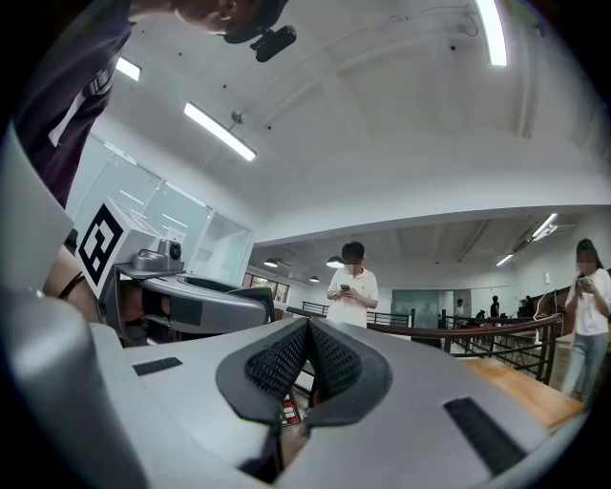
Tell me: the point at x=275, y=147 or the point at x=290, y=114, which is nearer the camera?
Checking the point at x=275, y=147 against the point at x=290, y=114, the one with less depth is the point at x=290, y=114.
Determine whether the point at x=317, y=286 is located at a distance greater than 10 ft from the camera.
yes
From this vantage point, how far off is the point at x=187, y=152? Round it.
Measured from the camera, the point at x=187, y=152 is 8 ft away.
Who is nearer to the camera, the point at x=250, y=234 or the point at x=348, y=204?
Comparing how far the point at x=250, y=234 and the point at x=348, y=204 are from the camera, the nearer is the point at x=348, y=204.
